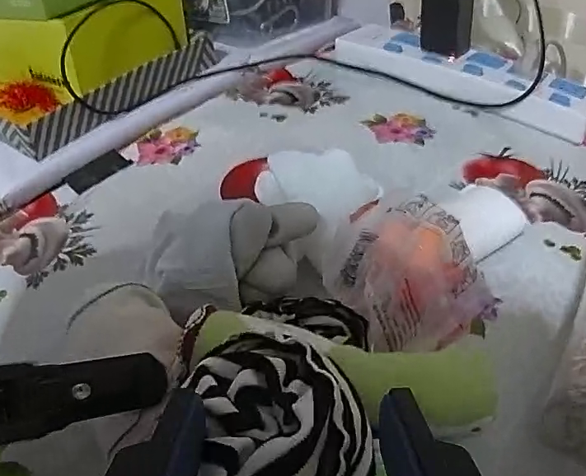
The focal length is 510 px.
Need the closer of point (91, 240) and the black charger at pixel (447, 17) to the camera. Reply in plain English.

Point (91, 240) is the nearer one.

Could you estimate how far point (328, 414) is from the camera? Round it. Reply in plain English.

13 centimeters.

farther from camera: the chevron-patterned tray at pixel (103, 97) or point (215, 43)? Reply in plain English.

I think point (215, 43).

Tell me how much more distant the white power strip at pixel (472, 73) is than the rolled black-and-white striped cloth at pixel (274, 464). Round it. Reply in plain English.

Roughly 29 centimeters farther from the camera.

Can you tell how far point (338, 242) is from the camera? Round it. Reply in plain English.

About 23 centimeters.

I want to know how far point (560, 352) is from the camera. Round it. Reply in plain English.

Point (560, 352) sits about 22 centimeters away.

